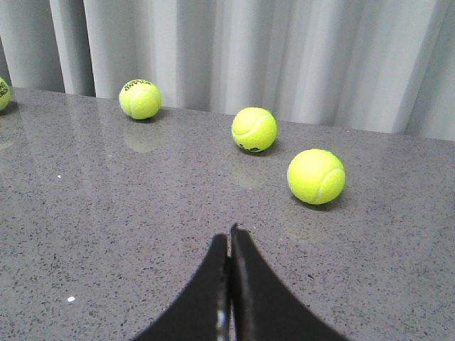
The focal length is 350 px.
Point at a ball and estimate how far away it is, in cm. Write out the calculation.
Position in the image: (316, 177)
Endpoints: (287, 176), (345, 176)
Size in the image = 345 - 287 = 58 px
Actual size ≈ 6.5 cm
Distance from the camera = focal length · actual size / size in the image = 350 · 6.5 / 58 = 39.2 cm
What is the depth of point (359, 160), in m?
0.53
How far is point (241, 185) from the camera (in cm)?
45.3
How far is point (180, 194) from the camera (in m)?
0.43
